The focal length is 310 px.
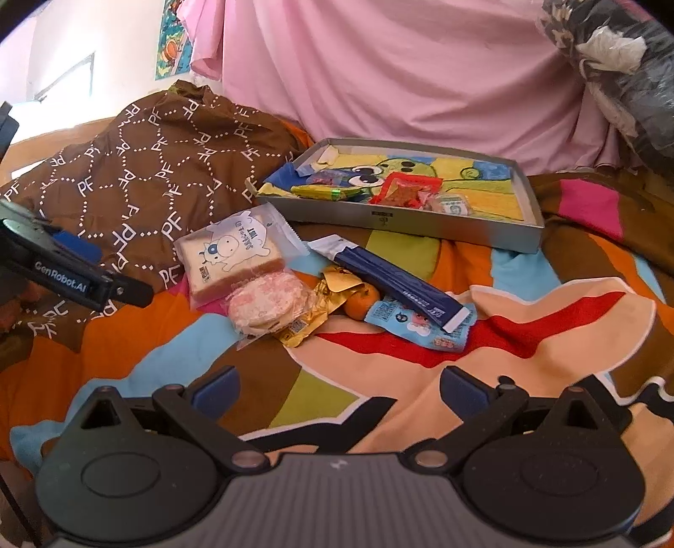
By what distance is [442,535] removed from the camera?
36mm

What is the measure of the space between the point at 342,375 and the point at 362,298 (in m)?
0.081

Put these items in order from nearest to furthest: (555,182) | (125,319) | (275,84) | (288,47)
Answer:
(125,319) < (555,182) < (288,47) < (275,84)

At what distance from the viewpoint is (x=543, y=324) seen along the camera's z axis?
0.692 feet

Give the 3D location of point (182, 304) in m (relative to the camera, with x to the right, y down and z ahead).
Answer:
(-0.153, 0.012, 0.276)

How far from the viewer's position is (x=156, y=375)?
0.197 meters

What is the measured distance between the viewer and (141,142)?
0.397 metres

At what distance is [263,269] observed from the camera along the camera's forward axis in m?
0.305

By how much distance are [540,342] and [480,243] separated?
0.486ft

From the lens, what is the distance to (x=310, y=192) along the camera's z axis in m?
0.325

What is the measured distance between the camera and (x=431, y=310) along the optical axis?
253mm

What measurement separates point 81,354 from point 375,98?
577 mm

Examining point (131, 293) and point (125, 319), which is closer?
point (131, 293)

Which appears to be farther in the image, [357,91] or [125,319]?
[357,91]

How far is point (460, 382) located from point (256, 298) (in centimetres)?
20.0

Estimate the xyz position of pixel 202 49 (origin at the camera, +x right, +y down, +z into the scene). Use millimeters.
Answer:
(-322, -567, 511)

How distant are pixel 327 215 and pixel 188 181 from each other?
0.683ft

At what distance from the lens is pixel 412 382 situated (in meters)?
0.214

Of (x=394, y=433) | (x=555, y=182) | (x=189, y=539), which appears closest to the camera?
(x=189, y=539)

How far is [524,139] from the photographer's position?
1.442 ft

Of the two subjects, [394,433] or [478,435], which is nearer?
[478,435]

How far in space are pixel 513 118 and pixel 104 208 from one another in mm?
676

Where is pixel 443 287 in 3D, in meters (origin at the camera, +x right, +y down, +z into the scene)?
(0.099, -0.004, 0.289)
